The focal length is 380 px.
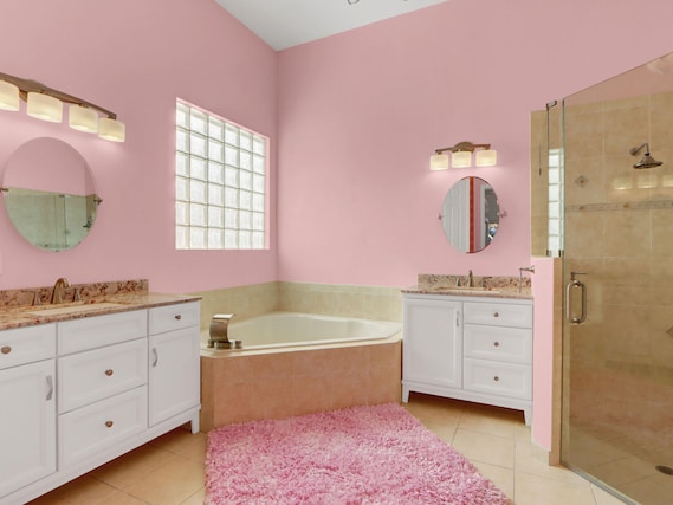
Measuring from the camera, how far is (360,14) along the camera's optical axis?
341cm

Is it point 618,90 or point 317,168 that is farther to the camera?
point 317,168

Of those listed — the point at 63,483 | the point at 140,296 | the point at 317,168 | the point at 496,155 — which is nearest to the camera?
the point at 63,483

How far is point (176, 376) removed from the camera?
225 centimetres

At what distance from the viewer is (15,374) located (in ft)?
5.17

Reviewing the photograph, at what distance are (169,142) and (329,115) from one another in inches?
59.6

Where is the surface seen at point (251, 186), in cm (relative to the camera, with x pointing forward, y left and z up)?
(381, 83, 65)

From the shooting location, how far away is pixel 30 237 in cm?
212

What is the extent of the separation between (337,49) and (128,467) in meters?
3.65

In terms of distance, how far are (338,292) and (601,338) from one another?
216 cm

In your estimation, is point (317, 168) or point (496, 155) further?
point (317, 168)

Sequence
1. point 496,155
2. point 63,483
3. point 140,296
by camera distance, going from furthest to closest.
point 496,155 → point 140,296 → point 63,483

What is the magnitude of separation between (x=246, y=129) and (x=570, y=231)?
2851mm

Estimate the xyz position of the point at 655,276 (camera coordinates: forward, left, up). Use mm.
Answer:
(2046, -1761, -130)

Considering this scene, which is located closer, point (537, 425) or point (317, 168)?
point (537, 425)

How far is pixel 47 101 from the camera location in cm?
205

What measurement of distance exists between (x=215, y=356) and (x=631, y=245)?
2.52 m

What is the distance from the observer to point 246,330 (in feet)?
11.0

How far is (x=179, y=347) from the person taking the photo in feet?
7.44

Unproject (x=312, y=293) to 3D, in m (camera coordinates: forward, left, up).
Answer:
(3.81, 0.23, -0.41)

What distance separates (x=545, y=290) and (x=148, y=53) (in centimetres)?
302

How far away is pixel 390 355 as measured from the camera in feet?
9.19

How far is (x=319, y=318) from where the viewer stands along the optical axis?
3582 mm
